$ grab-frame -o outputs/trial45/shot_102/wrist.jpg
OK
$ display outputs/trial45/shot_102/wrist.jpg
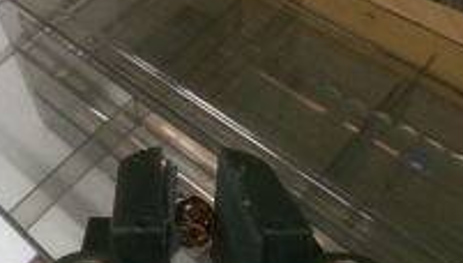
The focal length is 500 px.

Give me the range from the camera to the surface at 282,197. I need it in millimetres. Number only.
87
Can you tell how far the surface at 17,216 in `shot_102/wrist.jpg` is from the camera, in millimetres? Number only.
165
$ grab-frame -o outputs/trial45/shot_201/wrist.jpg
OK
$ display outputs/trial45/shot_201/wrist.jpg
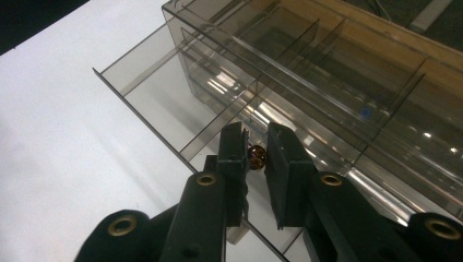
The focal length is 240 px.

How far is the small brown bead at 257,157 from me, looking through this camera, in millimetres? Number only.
108
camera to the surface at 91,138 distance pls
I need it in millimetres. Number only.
242
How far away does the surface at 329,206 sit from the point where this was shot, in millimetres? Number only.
60
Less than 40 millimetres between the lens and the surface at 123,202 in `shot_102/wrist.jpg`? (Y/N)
N
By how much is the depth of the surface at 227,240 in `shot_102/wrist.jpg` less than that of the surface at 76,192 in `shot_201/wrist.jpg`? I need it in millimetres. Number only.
123
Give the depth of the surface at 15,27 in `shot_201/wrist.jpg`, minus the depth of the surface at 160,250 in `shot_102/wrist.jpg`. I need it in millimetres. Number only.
272
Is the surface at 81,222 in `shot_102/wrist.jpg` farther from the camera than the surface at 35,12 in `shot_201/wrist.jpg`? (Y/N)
N
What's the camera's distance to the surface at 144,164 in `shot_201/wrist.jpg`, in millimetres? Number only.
225
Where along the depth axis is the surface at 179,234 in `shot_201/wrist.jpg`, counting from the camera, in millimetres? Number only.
52
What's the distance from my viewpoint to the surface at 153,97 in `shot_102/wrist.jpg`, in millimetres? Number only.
180
